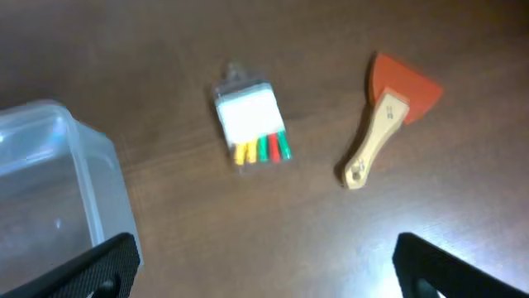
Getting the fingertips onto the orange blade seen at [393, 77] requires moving 17 cm right, 1 cm up and 28 cm forward.
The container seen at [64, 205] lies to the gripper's left.
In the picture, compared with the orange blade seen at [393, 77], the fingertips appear lower.
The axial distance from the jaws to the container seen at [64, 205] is 19 cm.
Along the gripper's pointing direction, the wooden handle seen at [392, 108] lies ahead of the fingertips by 25 cm.
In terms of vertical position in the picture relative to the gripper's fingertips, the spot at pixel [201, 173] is further up.
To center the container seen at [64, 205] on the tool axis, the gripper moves 24 cm left and 13 cm down.
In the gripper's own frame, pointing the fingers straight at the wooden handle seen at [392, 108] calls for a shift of 16 cm right and 2 cm down.
